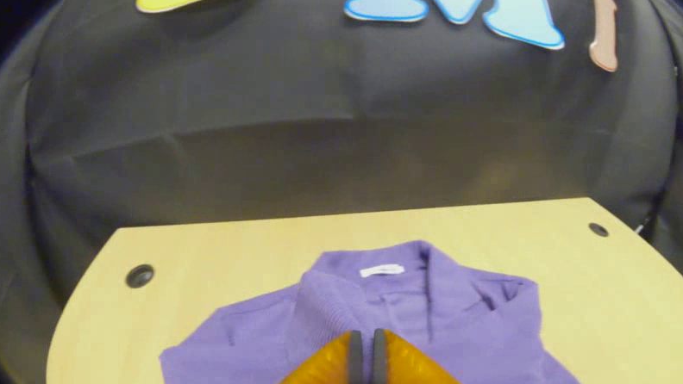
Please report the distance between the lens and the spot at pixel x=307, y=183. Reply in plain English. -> The distance between the lens and the spot at pixel x=307, y=183 is 46.1 centimeters.
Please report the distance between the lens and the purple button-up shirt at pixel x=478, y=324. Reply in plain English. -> The distance between the lens and the purple button-up shirt at pixel x=478, y=324 is 20.8 centimeters.
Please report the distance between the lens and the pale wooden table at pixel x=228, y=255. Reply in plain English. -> The distance between the lens and the pale wooden table at pixel x=228, y=255 is 37.7 centimeters.
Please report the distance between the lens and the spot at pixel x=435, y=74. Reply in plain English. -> The distance between the lens and the spot at pixel x=435, y=74 is 36.8 centimeters.
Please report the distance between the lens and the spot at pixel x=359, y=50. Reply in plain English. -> The distance between the lens and the spot at pixel x=359, y=50 is 36.4 centimeters.
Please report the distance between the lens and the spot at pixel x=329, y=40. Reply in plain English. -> The distance between the lens and the spot at pixel x=329, y=40 is 36.1 centimeters.
